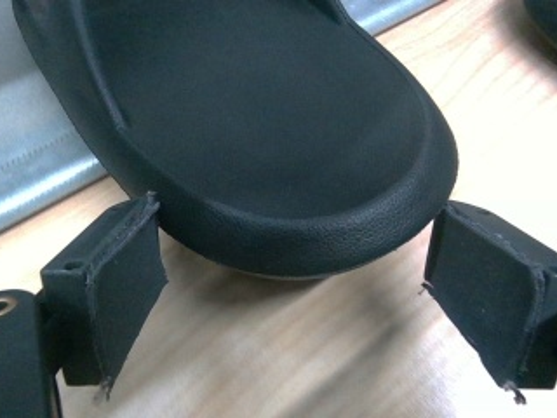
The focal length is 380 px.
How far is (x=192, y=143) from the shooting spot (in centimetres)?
9.9

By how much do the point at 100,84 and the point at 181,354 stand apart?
0.082m

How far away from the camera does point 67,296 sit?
62 mm

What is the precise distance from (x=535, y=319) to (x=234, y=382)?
7.4 centimetres

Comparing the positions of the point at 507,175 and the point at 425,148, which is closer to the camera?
the point at 425,148

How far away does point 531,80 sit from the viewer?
0.166 meters

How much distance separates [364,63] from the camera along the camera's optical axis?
0.128 metres

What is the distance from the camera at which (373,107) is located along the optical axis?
110 mm

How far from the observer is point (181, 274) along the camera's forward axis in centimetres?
12.1

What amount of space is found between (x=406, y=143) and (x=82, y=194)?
116 mm

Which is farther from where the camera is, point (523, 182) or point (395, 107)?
point (523, 182)

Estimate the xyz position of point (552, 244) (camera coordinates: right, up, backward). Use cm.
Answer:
(8.8, -1.1, -12.5)

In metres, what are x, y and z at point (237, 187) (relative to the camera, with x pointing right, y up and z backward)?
(-0.010, 0.005, -0.089)

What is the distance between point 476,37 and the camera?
183 mm

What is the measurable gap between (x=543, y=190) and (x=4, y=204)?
194 mm

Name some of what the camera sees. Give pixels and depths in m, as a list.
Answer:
- matte black sandal [256,131]: 0.103 m

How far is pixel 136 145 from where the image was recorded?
0.096m
